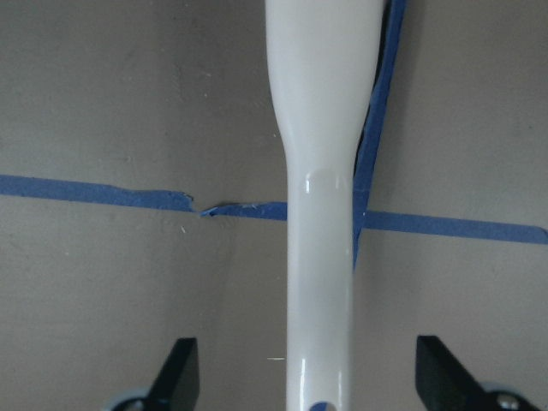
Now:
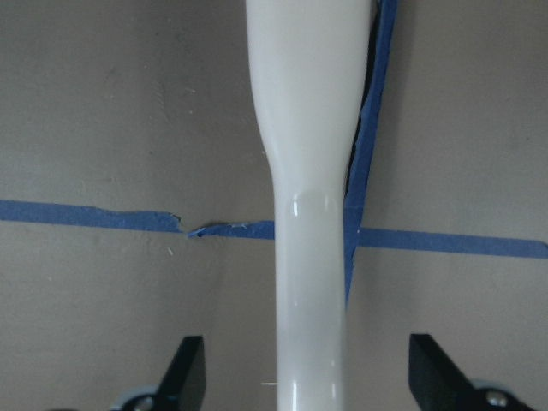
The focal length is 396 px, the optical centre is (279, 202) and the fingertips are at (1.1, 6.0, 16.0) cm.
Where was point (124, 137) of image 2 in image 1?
[141, 118]
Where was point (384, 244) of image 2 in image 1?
[388, 227]
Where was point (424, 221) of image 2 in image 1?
[427, 205]
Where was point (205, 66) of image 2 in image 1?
[220, 51]
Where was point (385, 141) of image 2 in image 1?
[392, 127]
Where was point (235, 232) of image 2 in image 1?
[245, 212]
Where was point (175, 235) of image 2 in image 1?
[188, 214]
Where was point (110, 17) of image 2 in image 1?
[130, 1]
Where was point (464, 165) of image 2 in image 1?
[468, 152]
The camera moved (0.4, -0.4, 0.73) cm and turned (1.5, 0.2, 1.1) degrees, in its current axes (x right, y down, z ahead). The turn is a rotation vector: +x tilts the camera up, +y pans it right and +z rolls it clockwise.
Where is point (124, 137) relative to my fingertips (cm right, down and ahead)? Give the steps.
In image 1: (141, 118)
Lens distortion: small
With the camera's turn undone = (141, 118) rotated by (-1.5, -0.2, -1.1) degrees = (139, 131)
Disparity in x = 139 - 124 = 15 px
Pixels from centre = 139 - 279 = -140 px
Depth = (focal length × move right - pixels from centre × move ahead) / disparity = (396 × 0.4 - (-140) × 0.73) / 15 = (158.4 - (-102.2)) / 15 = 260.6 / 15 = 17.4 cm
Right of the camera = (x - centre x) × depth / focal length = (124 - 279) × 17.4 / 396 = -6.8 cm
Down from the camera = (y - centre y) × depth / focal length = (137 - 202) × 17.4 / 396 = -2.9 cm
From the fingertips = (right, down, depth) - fingertips = (-6.8, -2.9, 17.4) - (1.1, 6.0, 16.0) = (-7.9, -8.9, 1.4) cm
Would the fingertips close on that exact spot? no
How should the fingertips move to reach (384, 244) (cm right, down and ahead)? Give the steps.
In image 1: (388, 227)
Lens distortion: small
With the camera's turn undone = (388, 227) rotated by (-1.5, -0.2, -1.1) degrees = (387, 235)
Disparity in y = 235 - 244 = -9 px, too small to triangulate
Depth by eye ≈ 19.9 cm
Right of the camera = (x - centre x) × depth / focal length = (384 - 279) × 19.9 / 396 = 5.3 cm
Down from the camera = (y - centre y) × depth / focal length = (244 - 202) × 19.9 / 396 = 2.1 cm
From the fingertips = (right, down, depth) - fingertips = (5.3, 2.1, 19.9) - (1.1, 6.0, 16.0) = (4.2, -3.9, 3.9) cm
Would the fingertips close on that exact spot? no
